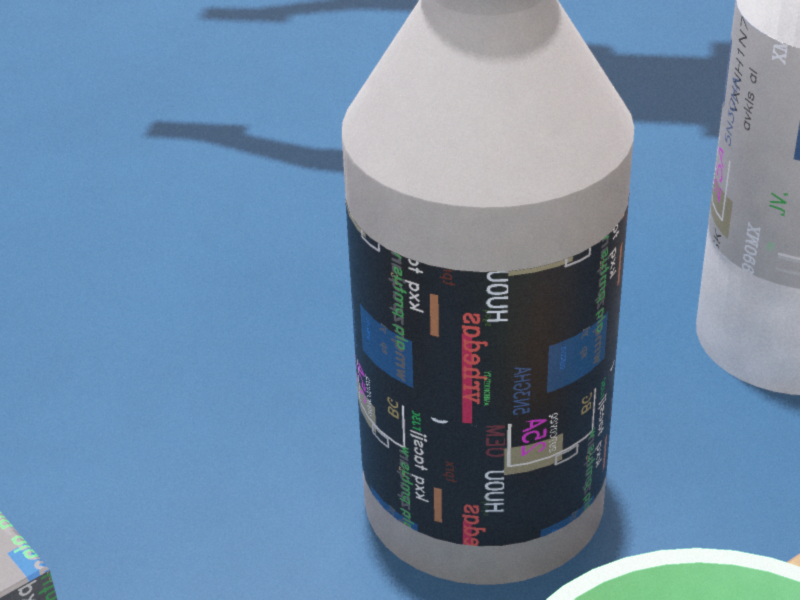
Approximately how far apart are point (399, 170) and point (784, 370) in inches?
6.85

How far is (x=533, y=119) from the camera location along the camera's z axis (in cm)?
31.2

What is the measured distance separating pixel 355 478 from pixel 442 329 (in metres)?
0.098

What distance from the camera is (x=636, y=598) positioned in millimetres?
244

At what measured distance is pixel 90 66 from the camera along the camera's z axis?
619mm

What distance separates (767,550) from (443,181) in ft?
0.500

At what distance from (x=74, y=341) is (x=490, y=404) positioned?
0.179 metres

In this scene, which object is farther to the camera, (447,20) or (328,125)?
(328,125)

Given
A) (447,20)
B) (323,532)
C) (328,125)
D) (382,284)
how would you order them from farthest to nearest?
(328,125) > (323,532) > (382,284) > (447,20)

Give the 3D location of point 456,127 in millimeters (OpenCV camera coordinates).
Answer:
(12, -37, 312)

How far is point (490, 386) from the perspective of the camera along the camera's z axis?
34.4 centimetres

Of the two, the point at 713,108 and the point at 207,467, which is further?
the point at 713,108

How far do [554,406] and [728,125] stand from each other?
0.112 m

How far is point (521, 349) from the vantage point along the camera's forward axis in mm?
338

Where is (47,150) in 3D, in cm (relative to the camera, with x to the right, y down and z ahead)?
(-13.7, -5.8, 56.6)

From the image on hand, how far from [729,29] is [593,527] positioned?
306 millimetres

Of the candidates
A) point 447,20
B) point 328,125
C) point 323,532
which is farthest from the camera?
point 328,125

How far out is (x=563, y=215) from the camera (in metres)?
0.318

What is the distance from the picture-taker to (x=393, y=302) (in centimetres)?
33.9

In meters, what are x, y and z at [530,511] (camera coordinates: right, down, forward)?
(0.033, 0.054, 0.372)

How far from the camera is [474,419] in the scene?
351 mm

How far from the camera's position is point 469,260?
1.056ft

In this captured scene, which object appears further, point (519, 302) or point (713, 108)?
point (713, 108)
